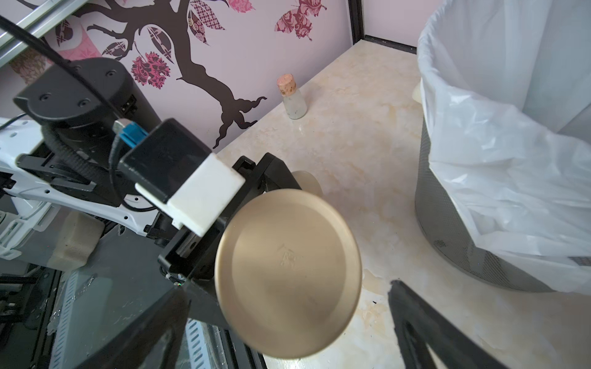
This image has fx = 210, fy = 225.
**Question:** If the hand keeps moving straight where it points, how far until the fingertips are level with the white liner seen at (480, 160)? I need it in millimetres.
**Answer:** 58 millimeters

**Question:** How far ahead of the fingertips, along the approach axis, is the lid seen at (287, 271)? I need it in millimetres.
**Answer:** 19 millimeters

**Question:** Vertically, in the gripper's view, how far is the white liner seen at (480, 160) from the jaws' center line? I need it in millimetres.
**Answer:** 39 millimeters up

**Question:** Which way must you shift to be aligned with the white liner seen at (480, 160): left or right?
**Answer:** right

